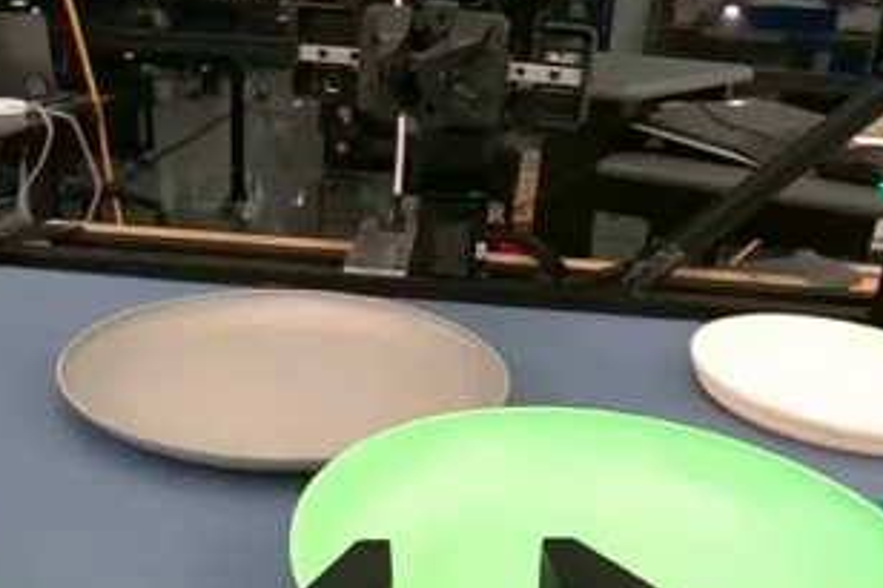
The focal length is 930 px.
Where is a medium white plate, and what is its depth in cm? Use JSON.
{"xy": [242, 380], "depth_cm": 57.6}
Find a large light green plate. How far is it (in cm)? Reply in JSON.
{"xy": [741, 532], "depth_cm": 42.9}
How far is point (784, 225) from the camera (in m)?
0.985
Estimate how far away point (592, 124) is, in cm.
107.2
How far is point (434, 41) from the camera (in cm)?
53.8
